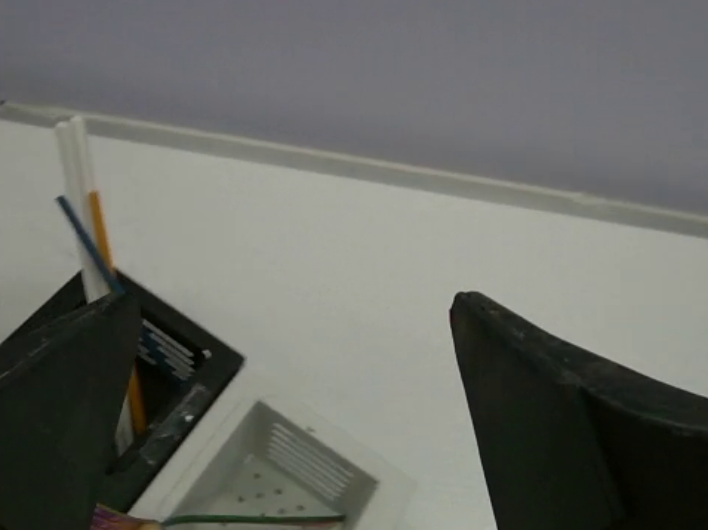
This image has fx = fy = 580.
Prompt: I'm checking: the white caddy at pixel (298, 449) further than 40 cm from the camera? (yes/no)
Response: no

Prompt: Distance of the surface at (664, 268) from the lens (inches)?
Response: roughly 22.7 in

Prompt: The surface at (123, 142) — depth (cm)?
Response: roughly 53.5 cm

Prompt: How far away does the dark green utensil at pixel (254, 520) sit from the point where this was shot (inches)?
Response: roughly 13.6 in

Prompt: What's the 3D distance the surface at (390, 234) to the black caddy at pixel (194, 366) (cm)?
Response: roughly 26.2 cm

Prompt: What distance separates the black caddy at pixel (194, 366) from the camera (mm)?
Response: roughly 321 mm

